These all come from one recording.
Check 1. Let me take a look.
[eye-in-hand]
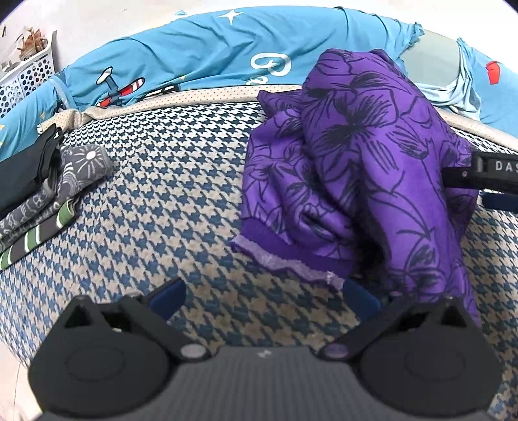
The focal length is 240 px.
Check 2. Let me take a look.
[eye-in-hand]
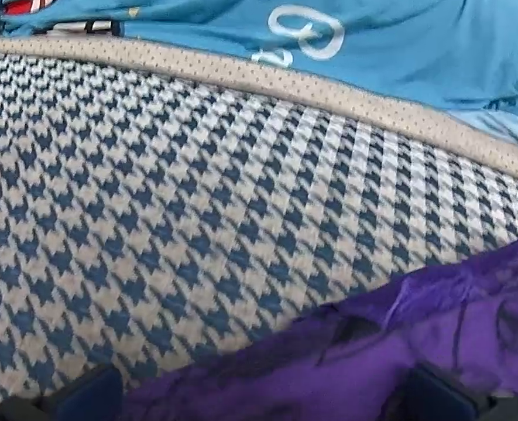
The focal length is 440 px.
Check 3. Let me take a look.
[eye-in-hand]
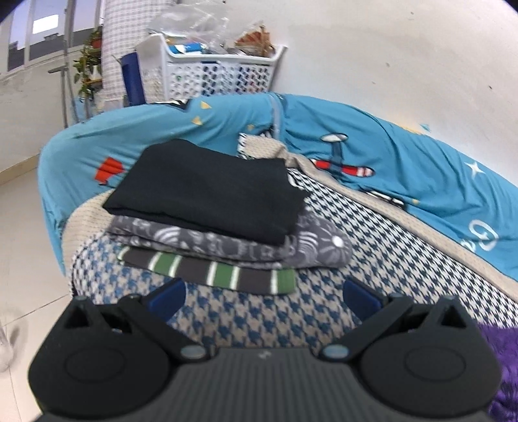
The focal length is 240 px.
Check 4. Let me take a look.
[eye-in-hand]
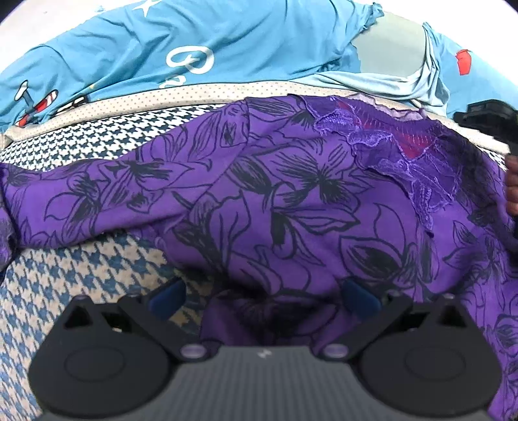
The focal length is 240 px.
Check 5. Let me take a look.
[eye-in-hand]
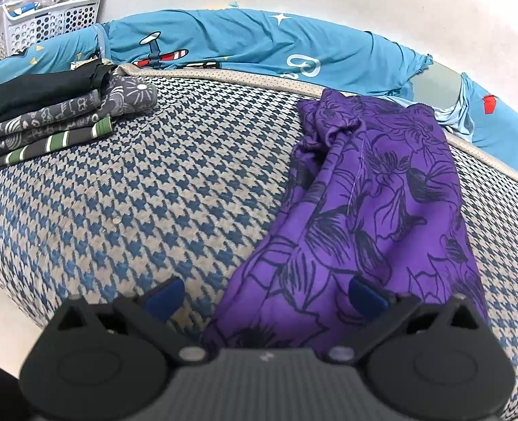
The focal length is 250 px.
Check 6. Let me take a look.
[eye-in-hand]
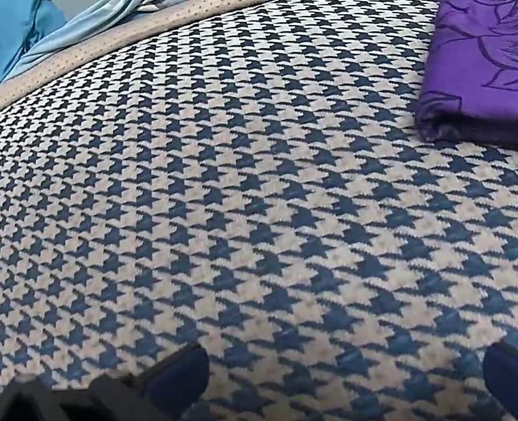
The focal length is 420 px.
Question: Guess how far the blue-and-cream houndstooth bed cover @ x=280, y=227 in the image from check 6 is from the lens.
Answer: 0.239 metres

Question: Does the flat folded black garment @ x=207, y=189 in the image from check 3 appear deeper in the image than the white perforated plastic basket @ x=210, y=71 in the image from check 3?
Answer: No

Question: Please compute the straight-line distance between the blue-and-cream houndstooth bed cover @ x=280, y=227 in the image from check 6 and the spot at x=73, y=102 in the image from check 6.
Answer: 0.294 metres

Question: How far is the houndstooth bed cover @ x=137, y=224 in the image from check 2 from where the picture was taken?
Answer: 0.267 metres

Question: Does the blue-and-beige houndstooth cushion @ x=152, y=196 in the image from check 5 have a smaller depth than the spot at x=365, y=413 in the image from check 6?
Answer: No

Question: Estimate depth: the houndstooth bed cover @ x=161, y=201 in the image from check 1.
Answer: 0.269 metres

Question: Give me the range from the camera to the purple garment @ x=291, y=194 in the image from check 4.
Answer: 0.196 metres

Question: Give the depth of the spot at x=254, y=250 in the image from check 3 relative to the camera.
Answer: 0.269 metres

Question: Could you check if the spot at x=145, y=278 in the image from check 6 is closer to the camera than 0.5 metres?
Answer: Yes

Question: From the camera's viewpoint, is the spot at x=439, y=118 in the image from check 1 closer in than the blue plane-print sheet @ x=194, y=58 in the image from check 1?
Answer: Yes

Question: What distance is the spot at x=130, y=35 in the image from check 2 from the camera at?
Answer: 0.406 metres

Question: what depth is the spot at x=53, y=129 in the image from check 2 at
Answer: 0.319 metres

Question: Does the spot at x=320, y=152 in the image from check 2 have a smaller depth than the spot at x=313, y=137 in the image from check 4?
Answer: No

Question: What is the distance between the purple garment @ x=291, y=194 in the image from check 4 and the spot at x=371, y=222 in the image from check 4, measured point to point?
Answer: 0.069 metres

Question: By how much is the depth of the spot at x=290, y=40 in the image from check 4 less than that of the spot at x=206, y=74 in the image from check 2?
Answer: 0.132 metres

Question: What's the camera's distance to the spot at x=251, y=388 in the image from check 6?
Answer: 0.181 metres

